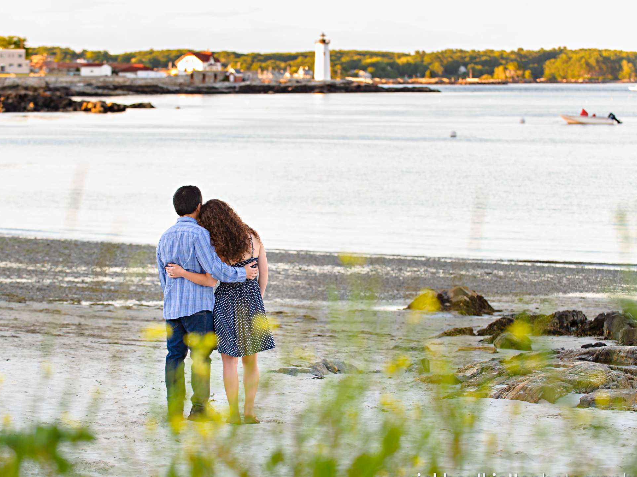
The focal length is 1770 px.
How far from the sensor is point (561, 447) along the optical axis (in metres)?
9.47

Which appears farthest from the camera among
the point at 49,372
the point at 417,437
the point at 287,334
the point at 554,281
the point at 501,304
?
the point at 554,281

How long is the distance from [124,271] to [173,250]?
57.0ft

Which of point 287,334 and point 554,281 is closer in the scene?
point 287,334

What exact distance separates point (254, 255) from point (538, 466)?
9.74ft

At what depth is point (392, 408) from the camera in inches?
216

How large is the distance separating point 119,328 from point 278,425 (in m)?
8.45

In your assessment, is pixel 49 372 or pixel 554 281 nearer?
pixel 49 372

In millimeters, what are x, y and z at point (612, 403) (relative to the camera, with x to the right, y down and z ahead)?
(1816, 1020, 10922)

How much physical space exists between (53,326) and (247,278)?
26.8 ft

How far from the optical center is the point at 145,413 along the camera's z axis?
1149cm

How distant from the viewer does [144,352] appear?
53.1ft

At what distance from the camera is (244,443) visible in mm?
9358

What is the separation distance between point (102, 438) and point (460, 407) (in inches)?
214

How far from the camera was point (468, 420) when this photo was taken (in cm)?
445

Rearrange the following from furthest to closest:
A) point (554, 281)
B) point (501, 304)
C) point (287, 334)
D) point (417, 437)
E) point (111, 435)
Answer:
point (554, 281)
point (501, 304)
point (287, 334)
point (111, 435)
point (417, 437)

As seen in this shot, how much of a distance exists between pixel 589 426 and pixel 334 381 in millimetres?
3453

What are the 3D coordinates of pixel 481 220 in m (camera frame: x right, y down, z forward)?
(0.53, -0.06, 5.75)

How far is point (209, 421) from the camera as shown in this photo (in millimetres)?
7732

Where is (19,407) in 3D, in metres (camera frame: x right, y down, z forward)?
(-1.96, 1.11, 11.61)

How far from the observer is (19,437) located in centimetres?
473

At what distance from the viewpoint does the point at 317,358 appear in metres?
14.9
